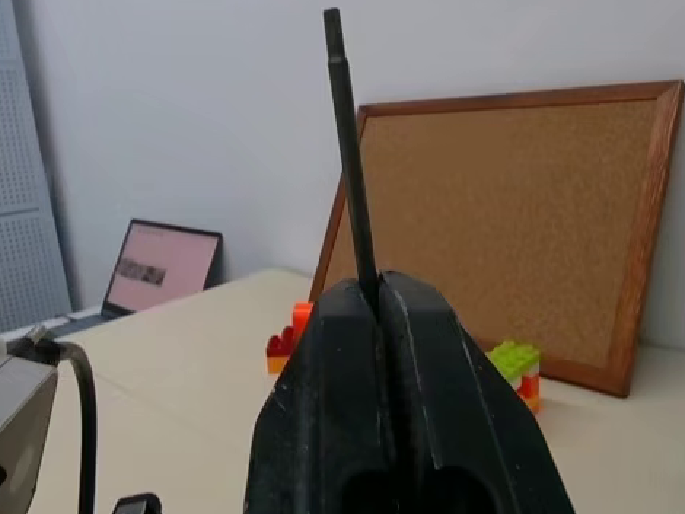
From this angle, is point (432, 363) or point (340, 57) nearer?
point (432, 363)

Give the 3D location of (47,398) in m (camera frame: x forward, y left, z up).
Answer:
(0.134, 0.071, -0.034)

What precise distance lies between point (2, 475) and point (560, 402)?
1.720ft

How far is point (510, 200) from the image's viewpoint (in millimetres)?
671

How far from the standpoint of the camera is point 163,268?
4.078ft

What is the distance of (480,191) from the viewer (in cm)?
69.8

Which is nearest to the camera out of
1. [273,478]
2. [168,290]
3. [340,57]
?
[273,478]

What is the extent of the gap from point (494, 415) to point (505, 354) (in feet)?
1.531

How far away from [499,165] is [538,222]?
0.091 meters

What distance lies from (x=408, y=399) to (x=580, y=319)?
1.885ft

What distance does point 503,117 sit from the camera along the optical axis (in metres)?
0.706

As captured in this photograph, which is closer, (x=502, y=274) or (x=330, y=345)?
(x=330, y=345)

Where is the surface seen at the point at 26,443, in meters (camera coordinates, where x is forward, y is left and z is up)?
(0.125, 0.071, -0.042)

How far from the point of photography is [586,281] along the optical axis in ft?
1.955

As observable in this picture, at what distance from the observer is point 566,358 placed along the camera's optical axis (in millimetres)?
586

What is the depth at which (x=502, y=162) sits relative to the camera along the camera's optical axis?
691 millimetres

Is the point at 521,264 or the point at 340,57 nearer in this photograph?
the point at 340,57

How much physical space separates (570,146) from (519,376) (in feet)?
0.955

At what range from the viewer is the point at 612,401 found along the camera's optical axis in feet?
1.808

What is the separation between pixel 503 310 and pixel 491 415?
0.601 meters

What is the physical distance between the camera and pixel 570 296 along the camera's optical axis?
602mm

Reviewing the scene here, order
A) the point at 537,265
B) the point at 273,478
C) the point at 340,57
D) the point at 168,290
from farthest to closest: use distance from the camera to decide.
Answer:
the point at 168,290, the point at 537,265, the point at 340,57, the point at 273,478

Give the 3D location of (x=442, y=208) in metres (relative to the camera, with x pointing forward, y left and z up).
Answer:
(0.724, -0.126, 0.060)
